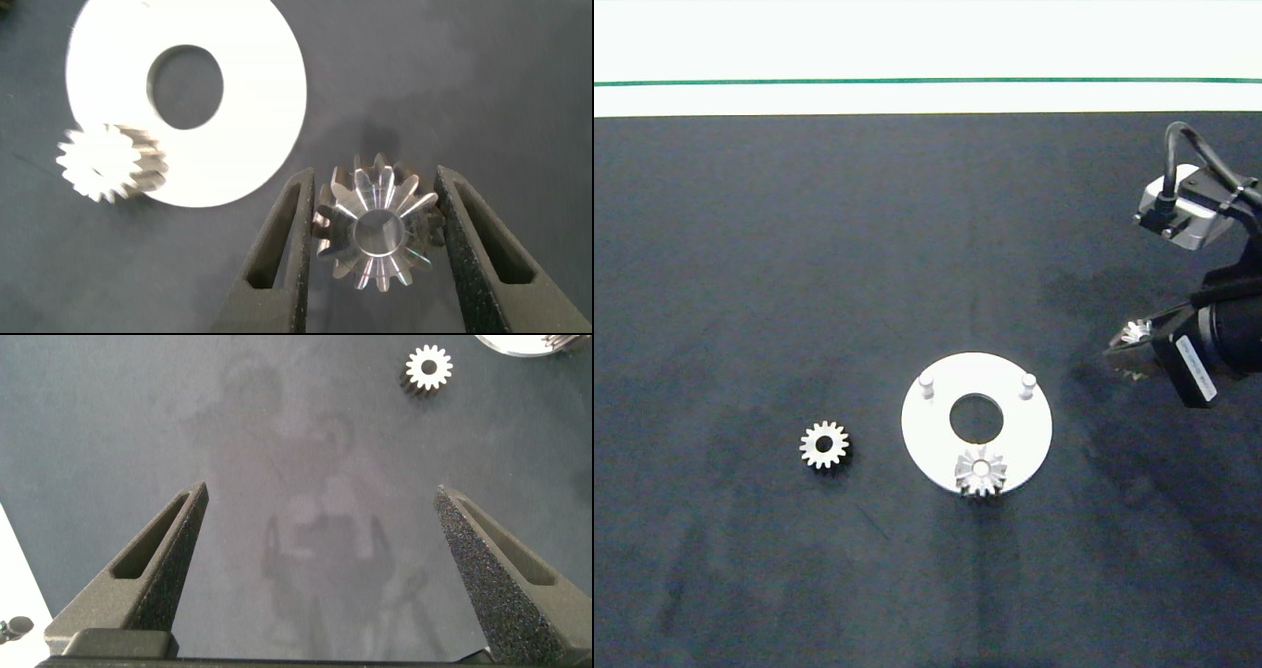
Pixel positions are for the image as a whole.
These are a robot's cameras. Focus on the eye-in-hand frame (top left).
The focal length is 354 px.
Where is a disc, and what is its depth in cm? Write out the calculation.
Location: (253, 98)
Opposite edges: (70, 103), (306, 103)
Size in the image = 306 - 70 = 236 px
True size ~ 14.1 cm
Distance from the camera = focal length * true size / size in the image = 354 * 14.1 / 236 = 21.1 cm
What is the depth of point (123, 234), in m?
0.224
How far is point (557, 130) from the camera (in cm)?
20.2
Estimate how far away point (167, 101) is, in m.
0.209
